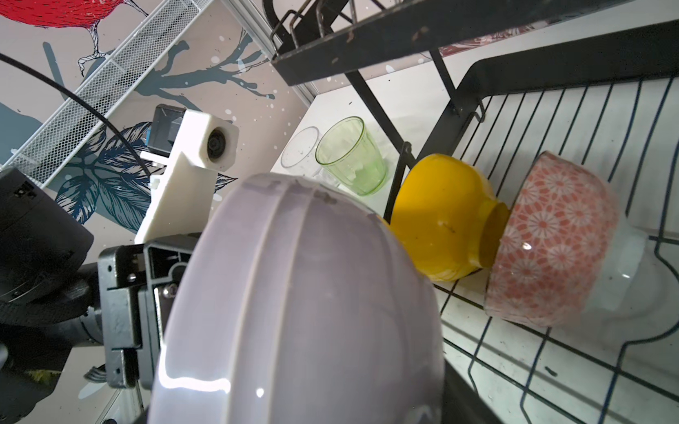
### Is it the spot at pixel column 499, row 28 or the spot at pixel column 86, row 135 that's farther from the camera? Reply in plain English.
Depth comparison of the spot at pixel column 499, row 28 and the spot at pixel column 86, row 135: the farther is the spot at pixel column 86, row 135.

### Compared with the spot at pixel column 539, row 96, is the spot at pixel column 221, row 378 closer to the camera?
yes

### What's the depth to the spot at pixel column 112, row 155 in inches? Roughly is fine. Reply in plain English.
From where the picture was taken, the spot at pixel column 112, row 155 is about 20 inches away.

